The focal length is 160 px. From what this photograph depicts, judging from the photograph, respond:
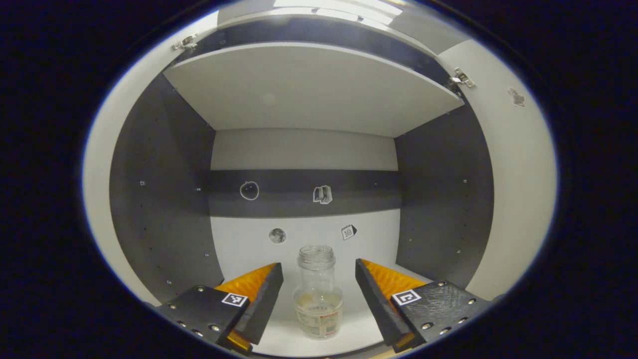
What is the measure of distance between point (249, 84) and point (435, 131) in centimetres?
40.2

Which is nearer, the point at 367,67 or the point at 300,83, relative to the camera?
the point at 367,67

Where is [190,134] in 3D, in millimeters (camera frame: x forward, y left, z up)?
(222, 247, 104)

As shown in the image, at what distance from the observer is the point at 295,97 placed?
0.25m

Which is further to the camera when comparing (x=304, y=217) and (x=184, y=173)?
(x=304, y=217)

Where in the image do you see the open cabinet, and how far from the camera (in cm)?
(304,149), 39.4 cm

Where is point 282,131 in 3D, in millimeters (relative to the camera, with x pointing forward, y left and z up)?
(385, 92, 150)

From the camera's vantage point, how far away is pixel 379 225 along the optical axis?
42.4cm

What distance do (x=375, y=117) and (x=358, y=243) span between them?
0.37m

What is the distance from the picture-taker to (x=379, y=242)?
0.42 metres

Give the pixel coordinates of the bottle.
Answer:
[318, 294]

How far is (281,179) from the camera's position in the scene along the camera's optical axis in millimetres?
376

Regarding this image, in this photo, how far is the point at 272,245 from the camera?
0.36m

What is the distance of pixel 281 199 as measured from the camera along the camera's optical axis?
373 mm

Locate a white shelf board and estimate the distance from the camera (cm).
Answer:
[309,89], 22.9 cm

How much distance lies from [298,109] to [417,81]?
24.1 cm

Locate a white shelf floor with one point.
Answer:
(279,339)

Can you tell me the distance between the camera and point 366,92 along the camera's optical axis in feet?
0.76

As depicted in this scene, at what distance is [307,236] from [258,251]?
134 millimetres

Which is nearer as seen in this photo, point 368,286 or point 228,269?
point 368,286

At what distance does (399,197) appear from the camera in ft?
1.45
